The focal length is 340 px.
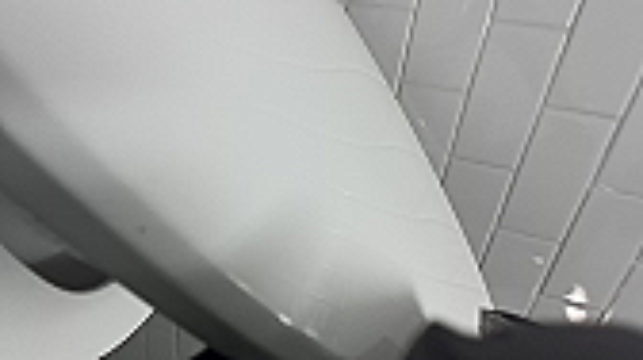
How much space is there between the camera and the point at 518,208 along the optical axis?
0.409m

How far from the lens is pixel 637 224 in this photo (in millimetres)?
375

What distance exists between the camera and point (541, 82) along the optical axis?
14.13 inches

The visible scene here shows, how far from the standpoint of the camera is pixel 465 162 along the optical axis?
41.0 centimetres

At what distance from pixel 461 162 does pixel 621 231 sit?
190 mm

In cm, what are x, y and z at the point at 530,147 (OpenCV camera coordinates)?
(24.0, -4.7, 38.3)

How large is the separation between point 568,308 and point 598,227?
0.377 feet

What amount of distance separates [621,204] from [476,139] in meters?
0.169

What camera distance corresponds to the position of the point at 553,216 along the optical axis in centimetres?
40.0

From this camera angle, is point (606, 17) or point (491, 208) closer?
point (606, 17)

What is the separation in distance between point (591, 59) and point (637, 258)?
233 millimetres

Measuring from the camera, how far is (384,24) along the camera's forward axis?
15.24 inches

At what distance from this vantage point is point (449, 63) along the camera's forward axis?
380 mm

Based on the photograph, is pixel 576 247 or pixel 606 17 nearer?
pixel 606 17

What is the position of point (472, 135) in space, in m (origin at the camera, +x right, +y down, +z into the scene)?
(0.181, -0.062, 0.397)

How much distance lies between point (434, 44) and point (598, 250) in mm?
307

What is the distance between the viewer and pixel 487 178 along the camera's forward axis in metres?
0.408

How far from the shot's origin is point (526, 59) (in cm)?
35.7

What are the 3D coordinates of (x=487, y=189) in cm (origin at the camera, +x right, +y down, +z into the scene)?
(20.7, 0.0, 41.2)

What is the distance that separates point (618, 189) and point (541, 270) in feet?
0.407
